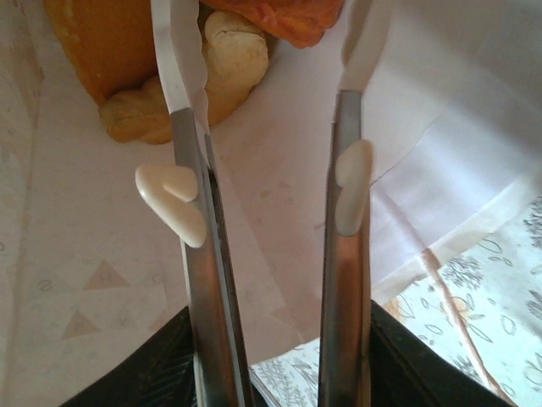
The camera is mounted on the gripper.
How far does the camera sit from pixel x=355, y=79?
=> 9.2 cm
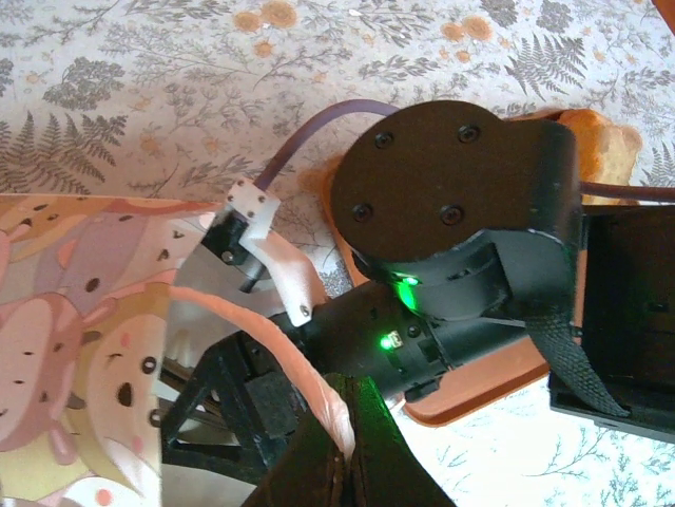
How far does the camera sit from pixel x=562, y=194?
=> 10.1 cm
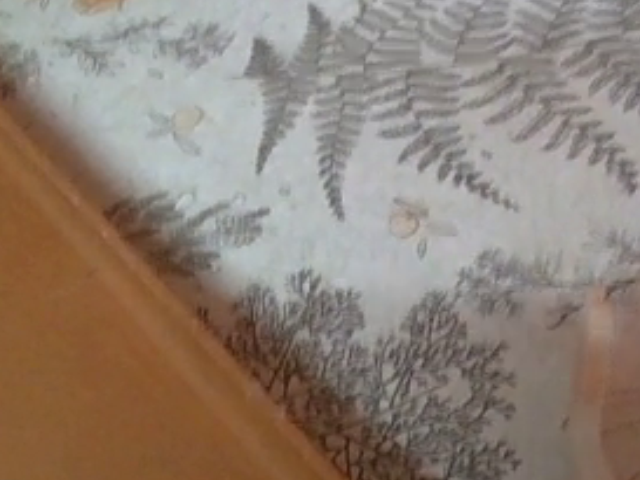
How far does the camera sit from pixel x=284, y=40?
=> 26.5 cm
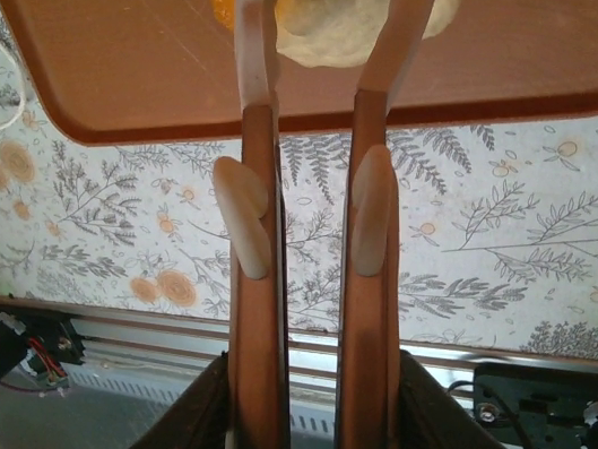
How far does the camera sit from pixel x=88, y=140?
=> 32.9 cm
